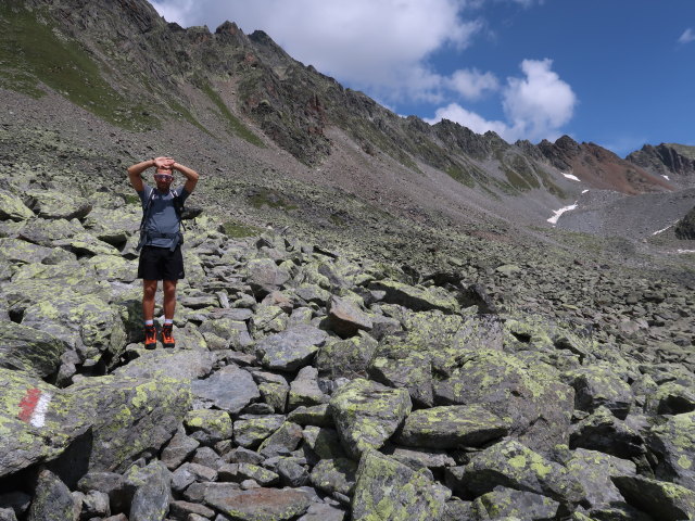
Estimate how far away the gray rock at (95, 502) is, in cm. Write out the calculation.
Edge pixels: (81, 505), (110, 505)
True span ~ 29.3 cm
Span in pixels = 110 - 81 = 29 px
Focal length ~ 420 px
Depth = focal length * true span / span in pixels = 420 * 29.3 / 29 = 424.3 cm
